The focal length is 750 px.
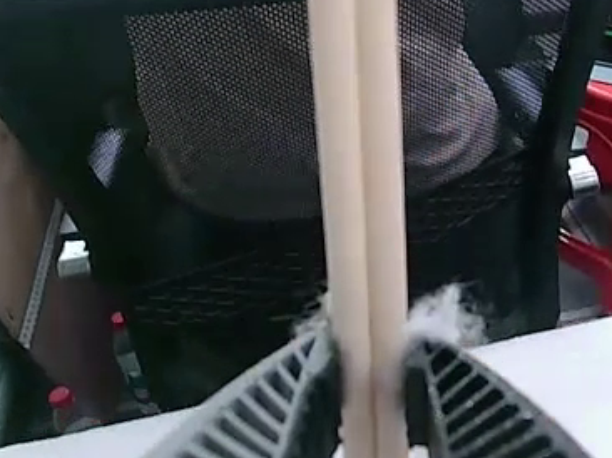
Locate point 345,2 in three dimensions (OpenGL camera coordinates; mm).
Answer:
(6, 32, -107)

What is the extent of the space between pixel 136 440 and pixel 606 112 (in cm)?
100.1

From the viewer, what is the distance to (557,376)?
0.425 metres

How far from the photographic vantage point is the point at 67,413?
3.685ft

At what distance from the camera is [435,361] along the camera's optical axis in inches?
4.73

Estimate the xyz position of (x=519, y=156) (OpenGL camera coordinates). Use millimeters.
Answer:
(181, 62, -627)

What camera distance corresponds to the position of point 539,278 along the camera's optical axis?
707 millimetres

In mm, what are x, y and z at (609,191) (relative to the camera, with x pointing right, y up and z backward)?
(548, 67, -1315)

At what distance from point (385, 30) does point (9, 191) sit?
1214 millimetres

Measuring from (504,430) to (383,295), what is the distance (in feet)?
0.106

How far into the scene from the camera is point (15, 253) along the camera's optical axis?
3.967 feet

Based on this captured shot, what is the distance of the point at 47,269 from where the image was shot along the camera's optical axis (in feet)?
4.103

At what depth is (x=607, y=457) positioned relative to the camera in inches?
15.03

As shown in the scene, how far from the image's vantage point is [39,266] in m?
1.254

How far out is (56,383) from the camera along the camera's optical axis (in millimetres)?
1189
